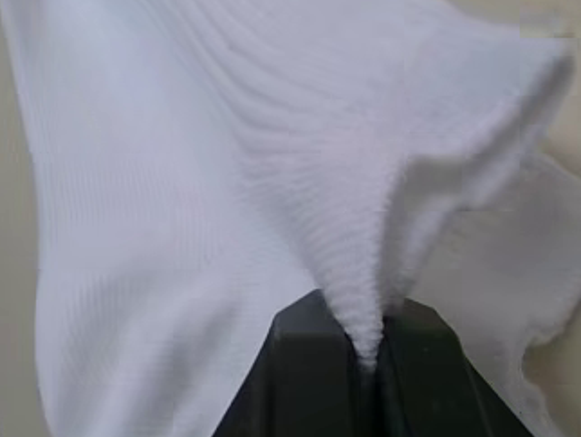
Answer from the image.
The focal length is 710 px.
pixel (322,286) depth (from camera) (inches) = 3
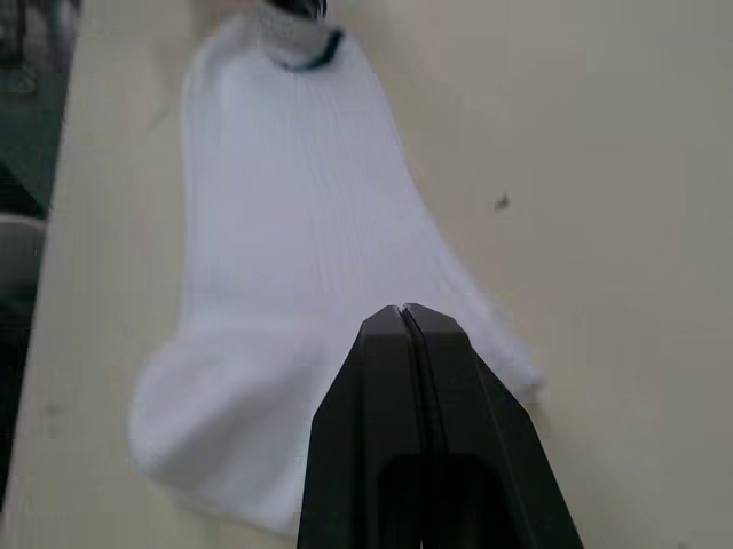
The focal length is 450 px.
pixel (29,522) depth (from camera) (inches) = 4
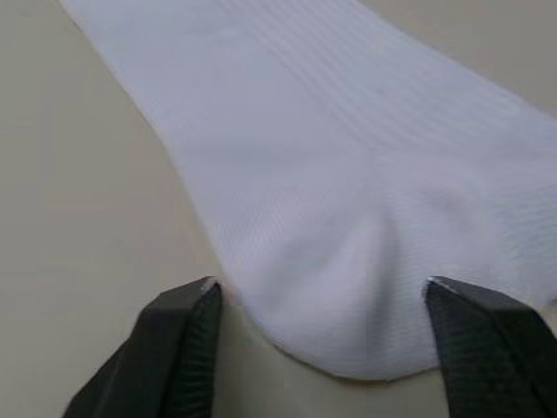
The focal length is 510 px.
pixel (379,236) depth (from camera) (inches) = 4
